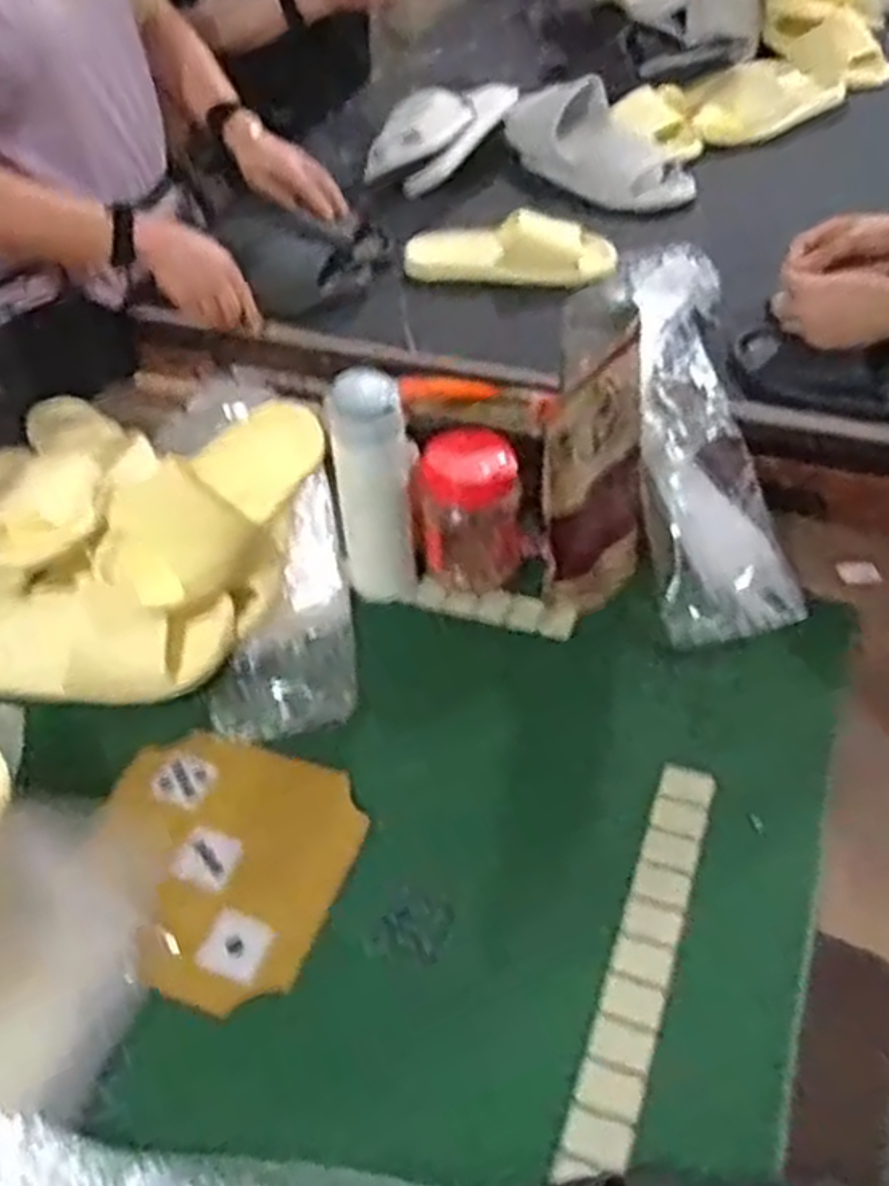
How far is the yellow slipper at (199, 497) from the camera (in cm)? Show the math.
Edges: (104, 579), (322, 427)
Real span parallel to the image plane: about 24.0 cm
Span in the image = sqrt((322 - 104)^2 + (579 - 427)^2) = 266 px
Focal length: about 1080 px
Distance from the camera = focal length * real span / span in the image = 1080 * 24.0 / 266 = 97.4 cm
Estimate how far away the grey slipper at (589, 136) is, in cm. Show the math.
Edges: (535, 91), (654, 215)
Real span parallel to the image plane: about 22.6 cm
Span in the image = sqrt((654 - 535)^2 + (215 - 91)^2) = 172 px
Distance from the camera = focal length * real span / span in the image = 1080 * 22.6 / 172 = 141.9 cm
